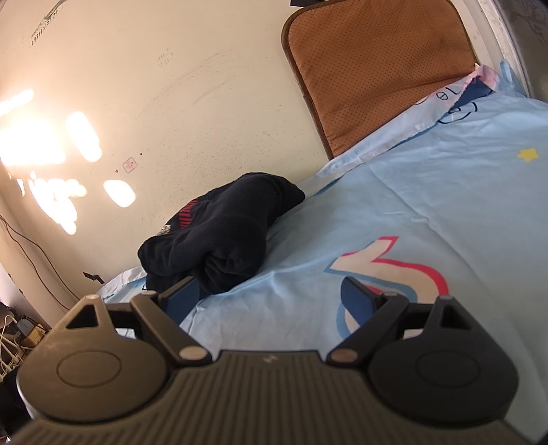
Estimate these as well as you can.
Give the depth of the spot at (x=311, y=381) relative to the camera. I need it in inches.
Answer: Depth: 1.9 in.
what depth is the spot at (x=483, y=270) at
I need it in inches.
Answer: Roughly 4.6 in.
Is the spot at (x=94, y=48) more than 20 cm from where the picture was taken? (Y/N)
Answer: Y
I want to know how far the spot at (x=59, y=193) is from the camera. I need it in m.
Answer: It's about 0.500 m away.
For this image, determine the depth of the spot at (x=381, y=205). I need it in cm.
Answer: That's 24.8 cm.
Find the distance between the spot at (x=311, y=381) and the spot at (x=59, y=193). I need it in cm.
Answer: About 73.2 cm apart.
